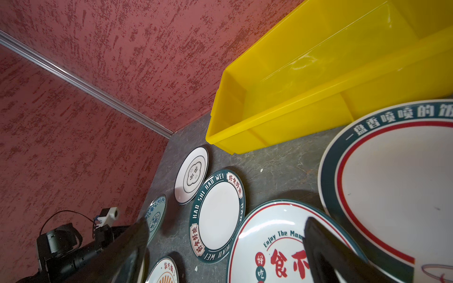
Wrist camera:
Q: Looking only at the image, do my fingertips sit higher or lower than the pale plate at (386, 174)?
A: lower
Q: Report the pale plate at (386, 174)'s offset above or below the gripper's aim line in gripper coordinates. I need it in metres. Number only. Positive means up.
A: -0.031
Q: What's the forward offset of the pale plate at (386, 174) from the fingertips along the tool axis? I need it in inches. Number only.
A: 3.5
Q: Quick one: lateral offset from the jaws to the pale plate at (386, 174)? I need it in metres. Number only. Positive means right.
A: +0.191
